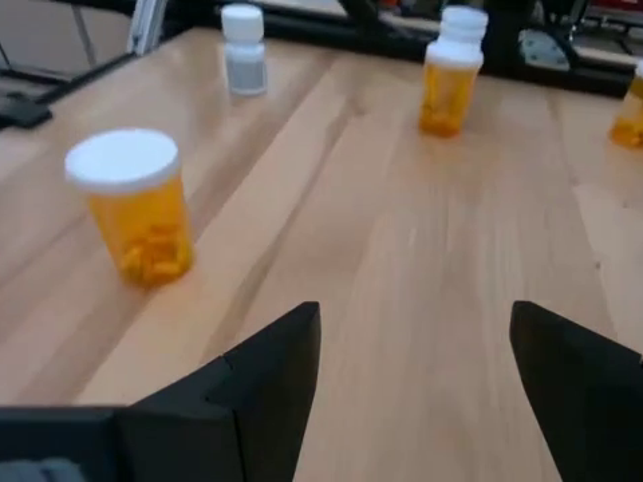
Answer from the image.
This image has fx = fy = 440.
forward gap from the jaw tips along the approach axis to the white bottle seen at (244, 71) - 12.2 inches
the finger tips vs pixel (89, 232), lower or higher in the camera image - lower
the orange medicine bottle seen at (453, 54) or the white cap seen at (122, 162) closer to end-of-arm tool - the white cap
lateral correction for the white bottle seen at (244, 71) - left
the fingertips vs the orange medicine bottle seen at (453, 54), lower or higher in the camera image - lower
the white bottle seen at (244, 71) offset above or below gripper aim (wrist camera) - 2.5 inches up
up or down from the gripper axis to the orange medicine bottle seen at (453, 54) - up
